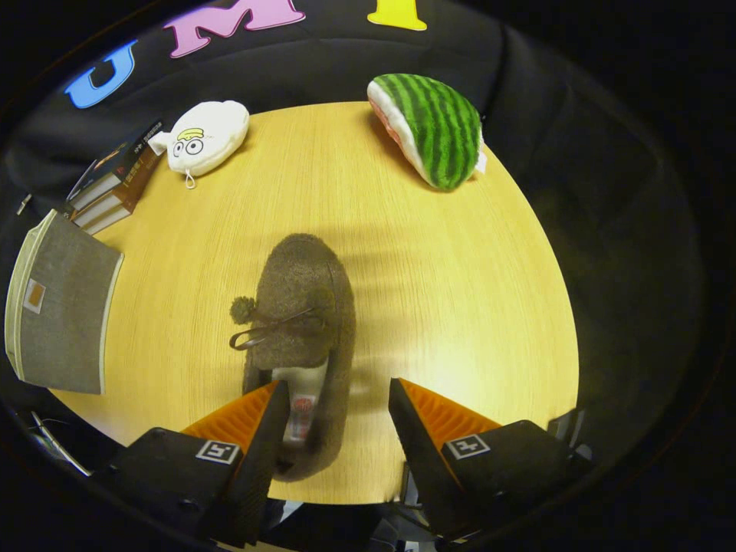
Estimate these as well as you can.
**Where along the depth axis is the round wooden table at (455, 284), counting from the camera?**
Approx. 10.3 inches

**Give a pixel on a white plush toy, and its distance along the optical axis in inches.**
(208, 137), 11.2 inches

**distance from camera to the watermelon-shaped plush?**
Approx. 9.8 inches

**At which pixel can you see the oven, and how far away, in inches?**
Can't see any oven

